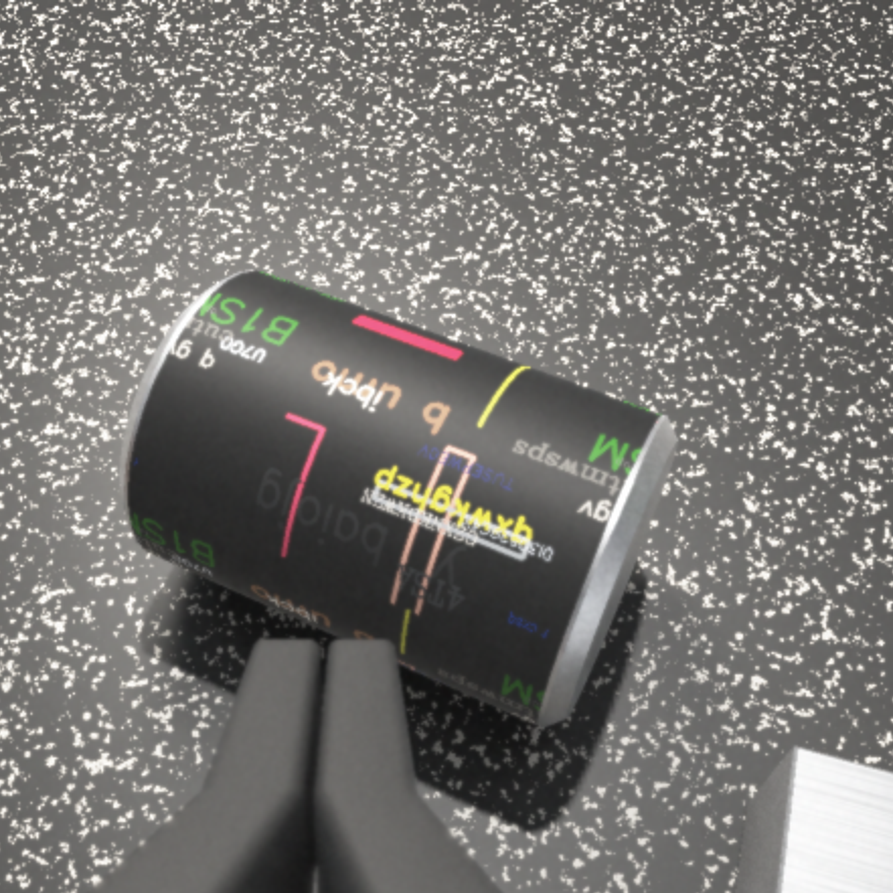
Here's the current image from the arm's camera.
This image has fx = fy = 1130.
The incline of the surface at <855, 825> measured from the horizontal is 0 deg.
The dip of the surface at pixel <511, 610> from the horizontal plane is 51 deg.
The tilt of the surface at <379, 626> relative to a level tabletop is 80 deg.
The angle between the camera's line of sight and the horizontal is 56 deg.
